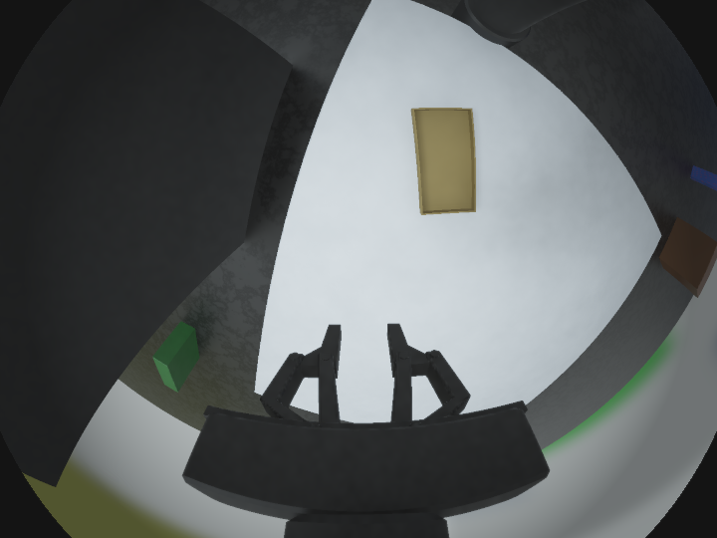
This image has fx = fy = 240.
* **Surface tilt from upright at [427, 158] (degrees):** 90°
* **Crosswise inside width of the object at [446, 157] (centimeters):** 6.6 cm
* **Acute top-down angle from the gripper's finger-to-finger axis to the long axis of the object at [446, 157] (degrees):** 84°
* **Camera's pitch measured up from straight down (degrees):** 29°
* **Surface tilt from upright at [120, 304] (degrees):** 0°
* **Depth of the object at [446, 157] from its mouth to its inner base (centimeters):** 1.0 cm
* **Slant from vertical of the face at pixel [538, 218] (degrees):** 90°
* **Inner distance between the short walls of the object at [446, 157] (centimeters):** 12.2 cm
